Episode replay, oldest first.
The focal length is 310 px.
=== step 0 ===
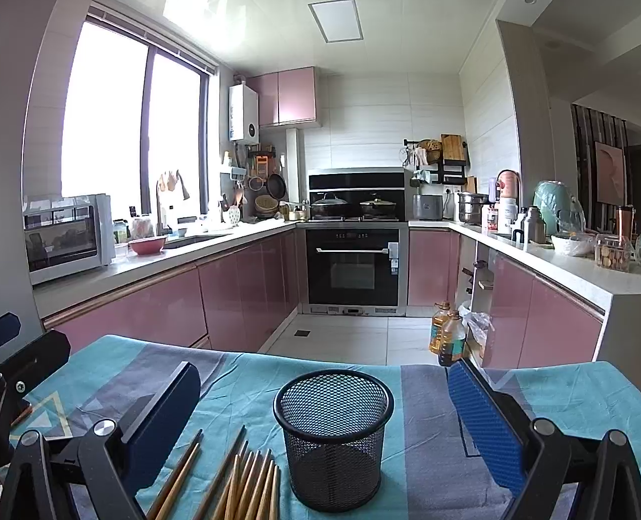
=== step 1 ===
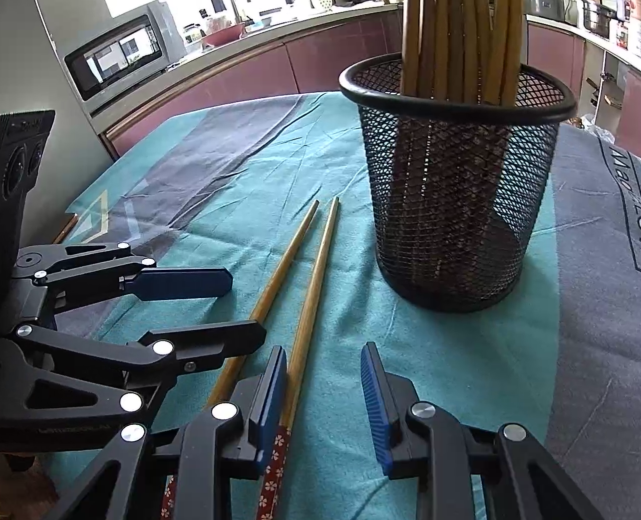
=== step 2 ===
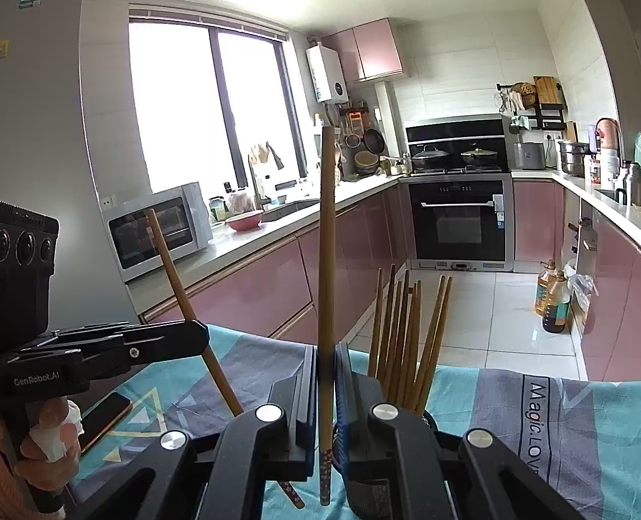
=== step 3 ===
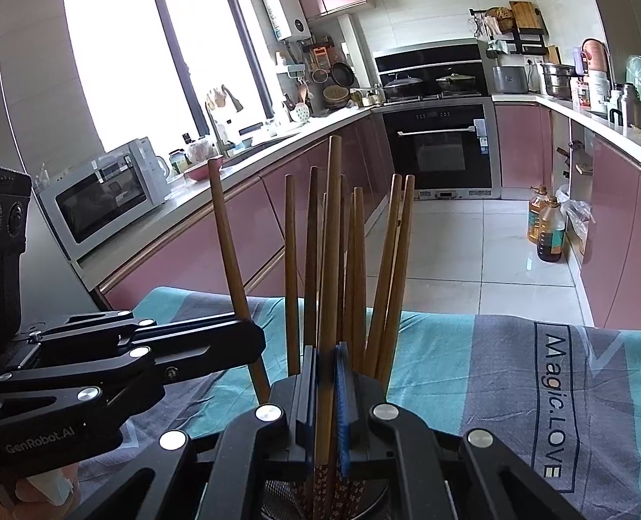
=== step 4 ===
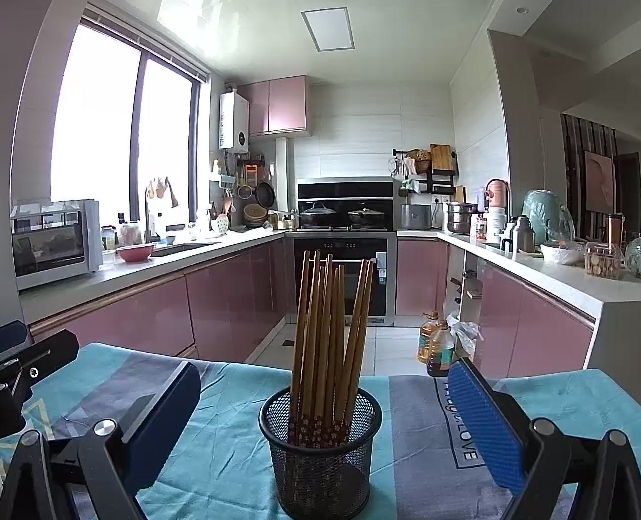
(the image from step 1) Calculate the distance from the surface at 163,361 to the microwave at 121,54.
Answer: 0.96 m
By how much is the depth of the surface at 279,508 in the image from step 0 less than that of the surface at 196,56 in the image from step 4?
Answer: 1.72 m
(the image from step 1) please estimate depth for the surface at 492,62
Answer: 0.09 m
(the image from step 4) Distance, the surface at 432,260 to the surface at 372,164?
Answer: 1.11 m
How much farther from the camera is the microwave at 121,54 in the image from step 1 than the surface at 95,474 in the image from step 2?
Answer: 0.33 m
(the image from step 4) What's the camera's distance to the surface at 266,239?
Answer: 2.10 m
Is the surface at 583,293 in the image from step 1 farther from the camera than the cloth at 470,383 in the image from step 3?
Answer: no
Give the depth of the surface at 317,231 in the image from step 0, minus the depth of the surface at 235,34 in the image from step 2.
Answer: 0.74 m
